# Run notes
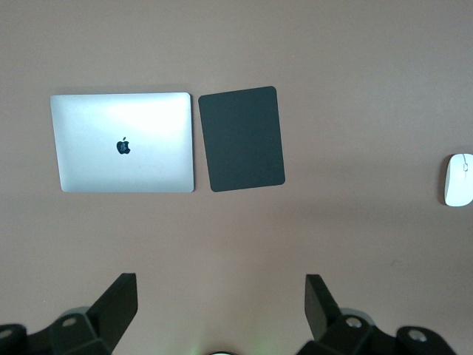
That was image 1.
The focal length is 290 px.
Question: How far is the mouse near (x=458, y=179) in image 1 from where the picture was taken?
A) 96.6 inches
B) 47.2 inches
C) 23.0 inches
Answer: C) 23.0 inches

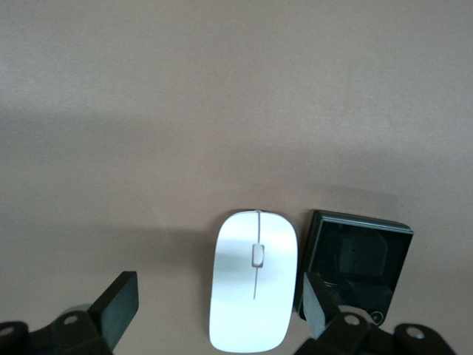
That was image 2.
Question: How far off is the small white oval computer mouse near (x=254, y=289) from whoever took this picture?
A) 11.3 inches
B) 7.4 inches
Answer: B) 7.4 inches

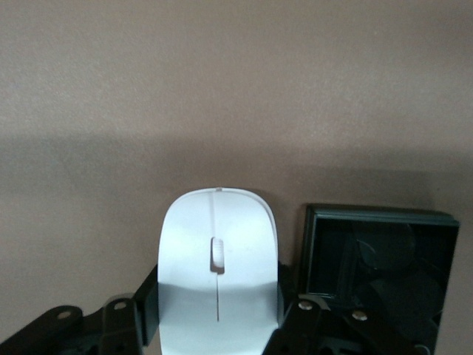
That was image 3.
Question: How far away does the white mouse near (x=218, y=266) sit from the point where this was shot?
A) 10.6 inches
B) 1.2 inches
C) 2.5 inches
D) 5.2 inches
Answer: D) 5.2 inches

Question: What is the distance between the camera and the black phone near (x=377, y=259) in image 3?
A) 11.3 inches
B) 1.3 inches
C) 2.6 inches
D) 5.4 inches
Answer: D) 5.4 inches

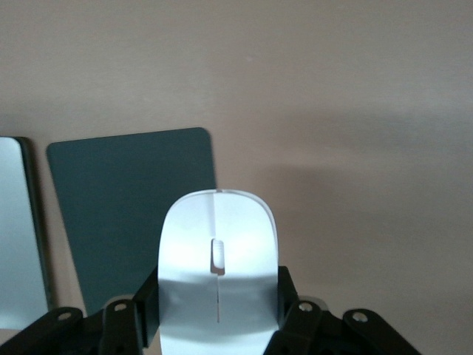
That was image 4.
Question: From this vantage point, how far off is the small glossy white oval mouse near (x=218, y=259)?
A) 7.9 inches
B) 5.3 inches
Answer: B) 5.3 inches

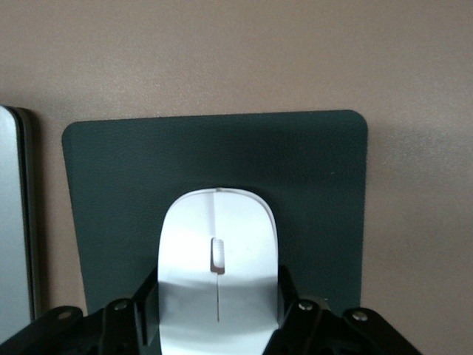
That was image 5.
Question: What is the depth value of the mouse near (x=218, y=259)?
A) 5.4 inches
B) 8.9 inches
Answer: A) 5.4 inches

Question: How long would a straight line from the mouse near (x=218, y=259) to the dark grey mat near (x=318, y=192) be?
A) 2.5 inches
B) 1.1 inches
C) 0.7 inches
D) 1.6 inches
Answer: A) 2.5 inches

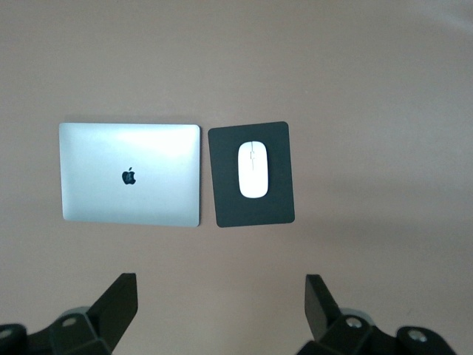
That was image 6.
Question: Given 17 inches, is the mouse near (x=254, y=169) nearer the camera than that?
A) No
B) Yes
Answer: A) No

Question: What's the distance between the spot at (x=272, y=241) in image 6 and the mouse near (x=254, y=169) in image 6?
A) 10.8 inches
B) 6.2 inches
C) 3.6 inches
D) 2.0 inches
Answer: B) 6.2 inches

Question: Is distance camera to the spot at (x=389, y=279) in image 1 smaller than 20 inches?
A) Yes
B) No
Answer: B) No

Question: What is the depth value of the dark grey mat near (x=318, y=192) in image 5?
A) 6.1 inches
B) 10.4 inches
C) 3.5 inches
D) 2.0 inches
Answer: A) 6.1 inches

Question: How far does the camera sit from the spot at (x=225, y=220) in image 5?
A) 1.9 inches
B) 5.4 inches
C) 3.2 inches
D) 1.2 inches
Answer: B) 5.4 inches

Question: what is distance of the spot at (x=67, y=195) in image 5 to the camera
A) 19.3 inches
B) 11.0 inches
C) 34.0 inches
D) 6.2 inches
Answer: D) 6.2 inches

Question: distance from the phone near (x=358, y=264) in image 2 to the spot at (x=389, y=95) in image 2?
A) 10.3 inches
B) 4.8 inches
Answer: B) 4.8 inches

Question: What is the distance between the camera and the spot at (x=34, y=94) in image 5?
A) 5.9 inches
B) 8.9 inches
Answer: A) 5.9 inches

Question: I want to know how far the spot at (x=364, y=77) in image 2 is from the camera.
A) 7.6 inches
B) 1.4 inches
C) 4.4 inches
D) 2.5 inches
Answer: A) 7.6 inches

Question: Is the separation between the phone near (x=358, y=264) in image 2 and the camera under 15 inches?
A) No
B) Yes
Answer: B) Yes

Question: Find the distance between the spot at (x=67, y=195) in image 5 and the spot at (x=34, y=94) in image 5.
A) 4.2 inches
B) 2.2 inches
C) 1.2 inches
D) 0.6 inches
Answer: B) 2.2 inches

